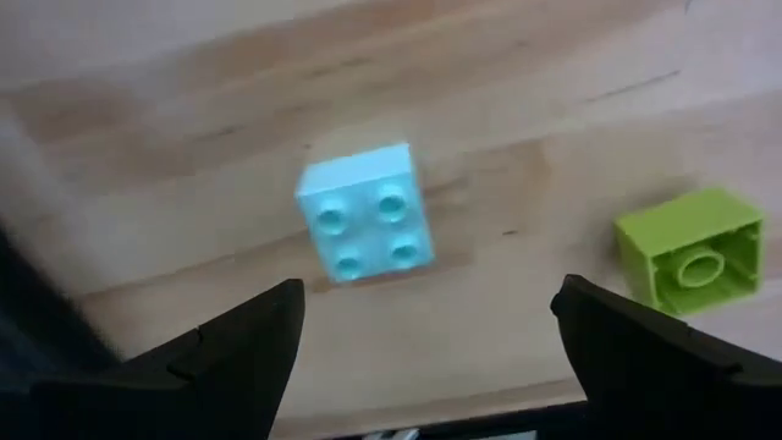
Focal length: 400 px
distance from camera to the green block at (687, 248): 0.119m
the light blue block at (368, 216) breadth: 0.032m
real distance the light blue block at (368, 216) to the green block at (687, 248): 0.097m
